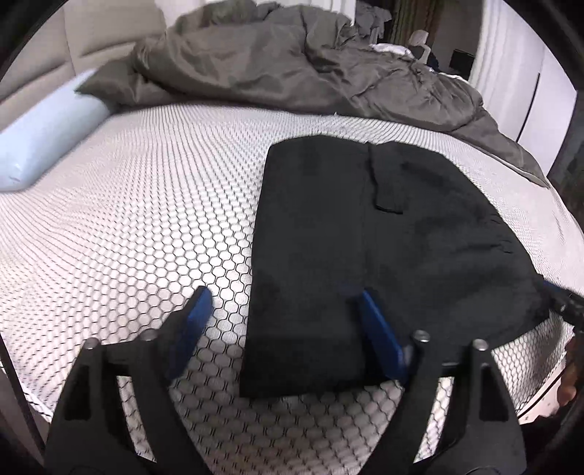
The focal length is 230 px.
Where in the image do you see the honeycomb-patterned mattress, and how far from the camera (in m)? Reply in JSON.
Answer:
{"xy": [146, 227], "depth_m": 0.181}

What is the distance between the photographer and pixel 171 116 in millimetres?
408

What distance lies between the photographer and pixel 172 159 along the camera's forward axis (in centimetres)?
27.4

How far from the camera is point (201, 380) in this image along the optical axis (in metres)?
0.103

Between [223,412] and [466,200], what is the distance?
0.988 feet

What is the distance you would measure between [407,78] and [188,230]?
733 millimetres

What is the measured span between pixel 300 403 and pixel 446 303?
12.0 centimetres

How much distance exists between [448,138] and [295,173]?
23.41 inches

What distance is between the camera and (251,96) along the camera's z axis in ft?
1.417

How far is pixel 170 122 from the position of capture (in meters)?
0.383

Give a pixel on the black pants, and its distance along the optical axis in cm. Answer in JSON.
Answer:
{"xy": [365, 249], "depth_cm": 14.9}

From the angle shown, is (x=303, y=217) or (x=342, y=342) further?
(x=303, y=217)

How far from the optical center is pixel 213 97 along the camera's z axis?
0.452 meters

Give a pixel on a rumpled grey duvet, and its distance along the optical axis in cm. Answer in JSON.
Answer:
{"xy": [299, 69], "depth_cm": 42.2}

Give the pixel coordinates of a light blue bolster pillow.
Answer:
[47,143]

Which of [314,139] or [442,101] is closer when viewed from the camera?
[314,139]

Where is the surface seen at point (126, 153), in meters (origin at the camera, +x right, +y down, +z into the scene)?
(-0.270, -0.134, 0.293)

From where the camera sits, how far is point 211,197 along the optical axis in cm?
22.0

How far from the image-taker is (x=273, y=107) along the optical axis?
45.0 cm

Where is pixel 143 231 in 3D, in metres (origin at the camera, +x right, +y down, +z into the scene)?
(-0.130, -0.001, 0.175)

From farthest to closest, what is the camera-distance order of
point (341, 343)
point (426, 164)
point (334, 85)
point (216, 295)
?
point (334, 85) → point (426, 164) → point (216, 295) → point (341, 343)
